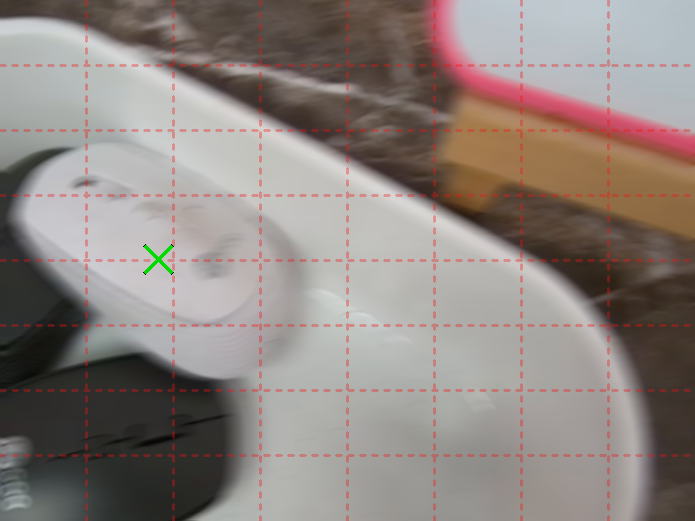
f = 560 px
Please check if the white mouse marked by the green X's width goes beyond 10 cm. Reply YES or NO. NO.
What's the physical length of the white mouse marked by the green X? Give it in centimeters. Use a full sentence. In the real world, the longest dimension of the white mouse marked by the green X is about 10 cm.
